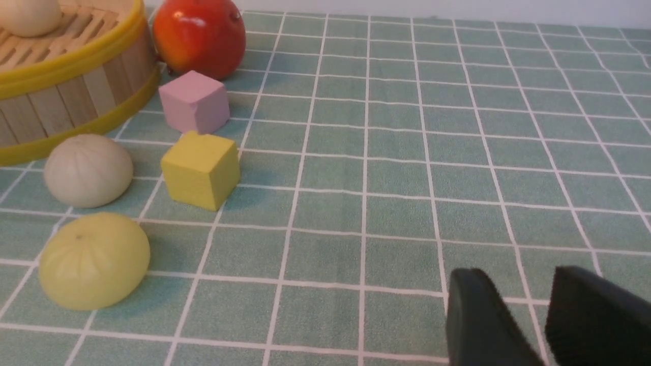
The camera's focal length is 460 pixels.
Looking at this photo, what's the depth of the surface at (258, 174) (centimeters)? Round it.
From the viewpoint of this photo, the surface at (258, 174) is 34 centimeters away.
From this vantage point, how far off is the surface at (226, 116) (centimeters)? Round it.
Along the camera's viewing axis, the surface at (226, 116) is 38 centimeters out.
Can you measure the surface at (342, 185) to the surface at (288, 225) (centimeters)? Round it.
The distance separating the surface at (342, 185) and the surface at (288, 225) is roughly 5 centimeters.
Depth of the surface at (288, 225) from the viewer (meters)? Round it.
In this image, the depth of the surface at (288, 225) is roughly 0.30 meters.
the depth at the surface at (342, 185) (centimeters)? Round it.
The distance between the lens and the surface at (342, 185) is 33 centimeters.
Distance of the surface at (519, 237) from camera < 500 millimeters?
yes
